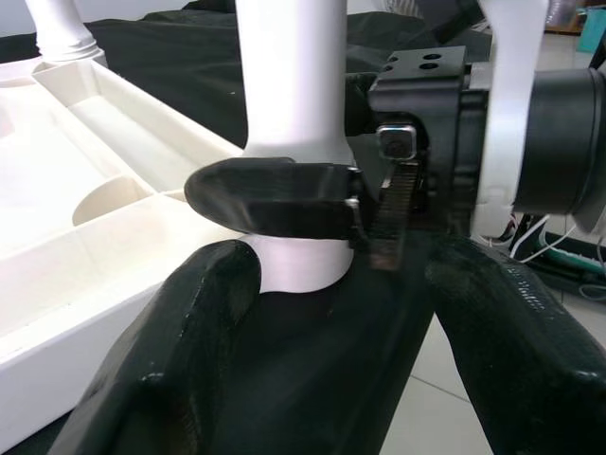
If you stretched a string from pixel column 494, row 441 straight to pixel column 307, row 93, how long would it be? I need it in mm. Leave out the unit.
99

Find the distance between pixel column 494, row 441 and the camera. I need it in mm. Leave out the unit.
69

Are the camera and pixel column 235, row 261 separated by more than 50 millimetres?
Yep.

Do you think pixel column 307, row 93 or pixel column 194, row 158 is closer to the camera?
pixel column 307, row 93

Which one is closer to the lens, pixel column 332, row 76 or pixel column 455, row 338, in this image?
pixel column 455, row 338

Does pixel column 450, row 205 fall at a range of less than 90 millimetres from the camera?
Nope.

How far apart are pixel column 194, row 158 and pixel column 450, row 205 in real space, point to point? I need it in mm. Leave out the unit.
151

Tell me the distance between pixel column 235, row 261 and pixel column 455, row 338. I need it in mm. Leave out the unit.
53

